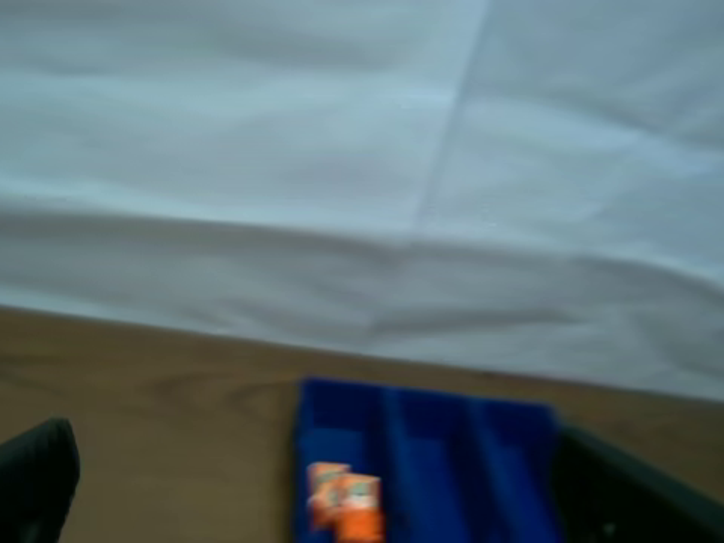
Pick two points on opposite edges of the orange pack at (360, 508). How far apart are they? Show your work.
Physical size ≈ 3.9 cm
Edges: (341, 508), (379, 508)
Size in the image = 379 − 341 = 38 px
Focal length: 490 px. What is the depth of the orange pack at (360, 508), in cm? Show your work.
Distance = focal length × physical size ÷ size in the image = 490 × 3.9 ÷ 38 = 50.3 cm
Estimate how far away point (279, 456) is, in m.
0.550
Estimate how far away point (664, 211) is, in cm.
59.6
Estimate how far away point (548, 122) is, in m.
0.530
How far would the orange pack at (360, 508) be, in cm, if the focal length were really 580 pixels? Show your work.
Distance = focal length × physical size ÷ size in the image = 580 × 3.9 ÷ 38 = 59.5 cm
